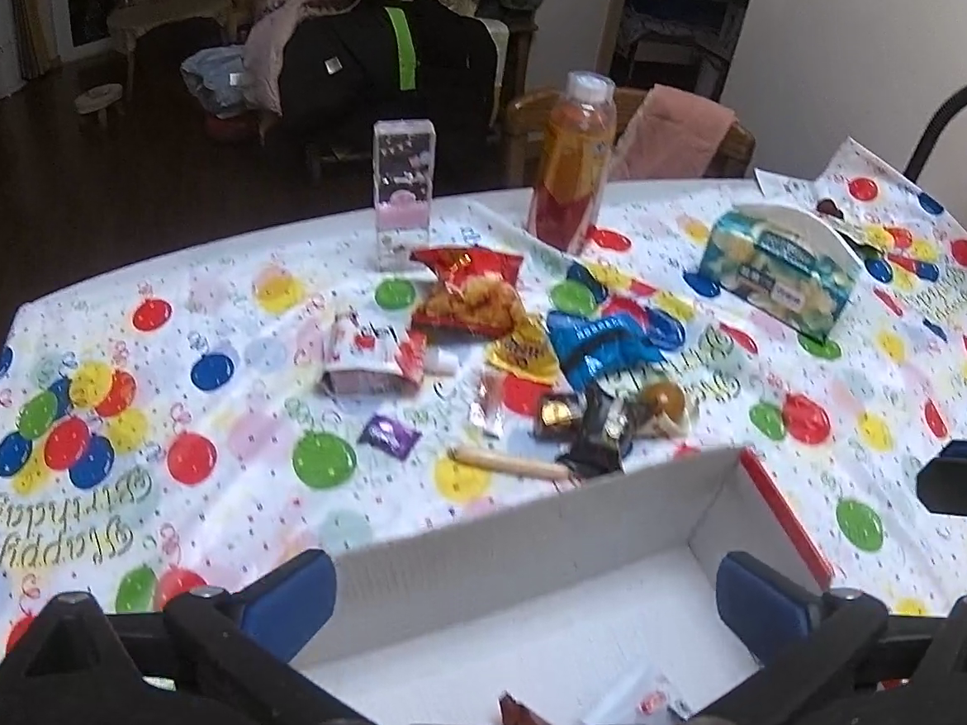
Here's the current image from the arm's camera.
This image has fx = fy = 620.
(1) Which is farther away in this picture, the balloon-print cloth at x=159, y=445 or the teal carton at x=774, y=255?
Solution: the teal carton
